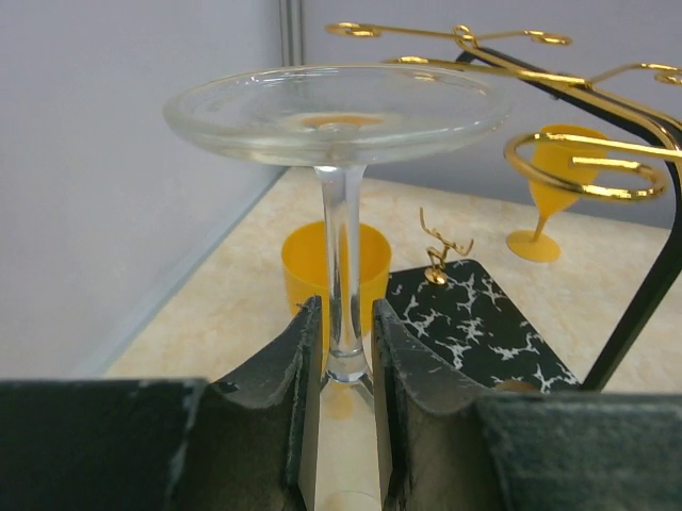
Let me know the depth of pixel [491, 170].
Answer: About 728 mm.
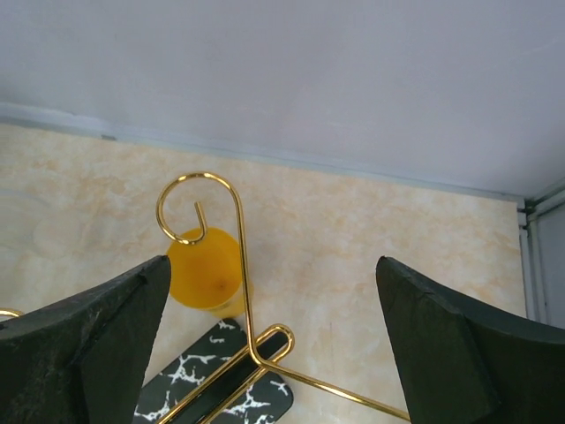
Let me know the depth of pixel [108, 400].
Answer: About 95 mm.
